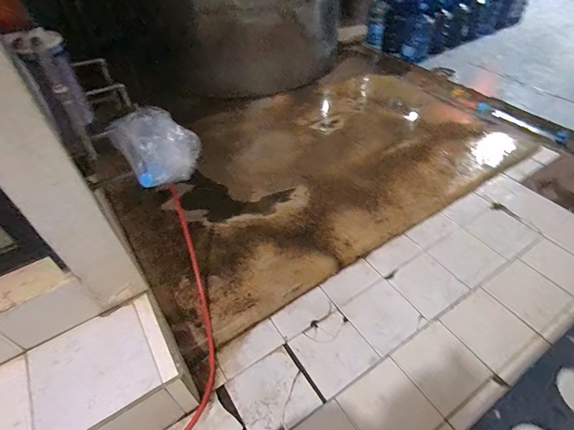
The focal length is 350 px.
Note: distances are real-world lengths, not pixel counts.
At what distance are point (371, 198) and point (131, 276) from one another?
141.3cm

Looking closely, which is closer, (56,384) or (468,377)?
(56,384)

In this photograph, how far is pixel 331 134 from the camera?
2.60 metres

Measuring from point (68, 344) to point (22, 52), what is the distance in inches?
39.51

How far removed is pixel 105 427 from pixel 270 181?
149.1 cm

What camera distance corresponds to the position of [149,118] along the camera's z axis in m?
1.28

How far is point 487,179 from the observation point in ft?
7.32

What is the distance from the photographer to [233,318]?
1644mm

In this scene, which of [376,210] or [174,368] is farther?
[376,210]

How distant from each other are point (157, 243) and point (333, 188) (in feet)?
3.54

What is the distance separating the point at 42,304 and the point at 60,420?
1.318 ft

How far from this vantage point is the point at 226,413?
1391 mm

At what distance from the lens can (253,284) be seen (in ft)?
5.76

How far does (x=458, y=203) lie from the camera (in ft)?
6.97

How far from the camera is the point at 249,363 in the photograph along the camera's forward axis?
1.52 m

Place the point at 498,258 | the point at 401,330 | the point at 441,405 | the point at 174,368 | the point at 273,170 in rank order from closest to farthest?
the point at 174,368 → the point at 441,405 → the point at 401,330 → the point at 498,258 → the point at 273,170

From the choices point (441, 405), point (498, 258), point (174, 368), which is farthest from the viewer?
point (498, 258)

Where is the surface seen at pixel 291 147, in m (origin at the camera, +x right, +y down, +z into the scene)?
(0.030, -0.471, 2.442)

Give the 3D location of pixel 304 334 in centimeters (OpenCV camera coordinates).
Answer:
(8.0, 54.2, 158.6)

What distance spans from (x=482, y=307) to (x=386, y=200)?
0.79 meters

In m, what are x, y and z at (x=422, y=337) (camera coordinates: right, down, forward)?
(0.604, 0.545, 1.565)

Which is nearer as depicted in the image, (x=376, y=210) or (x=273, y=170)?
(x=376, y=210)

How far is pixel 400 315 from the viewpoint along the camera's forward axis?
1.64 m
